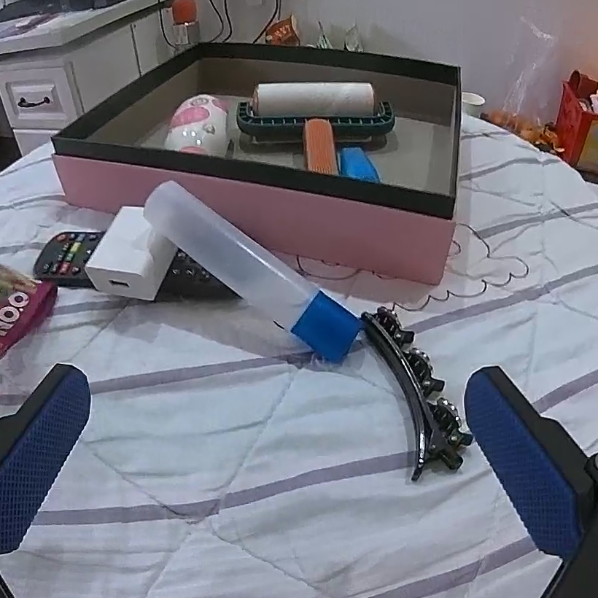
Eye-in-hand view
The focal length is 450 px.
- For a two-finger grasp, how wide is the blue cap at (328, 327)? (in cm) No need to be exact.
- 3 cm
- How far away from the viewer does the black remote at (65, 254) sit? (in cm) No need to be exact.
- 27 cm
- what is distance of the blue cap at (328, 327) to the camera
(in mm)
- 204 mm
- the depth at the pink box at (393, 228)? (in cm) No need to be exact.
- 23 cm
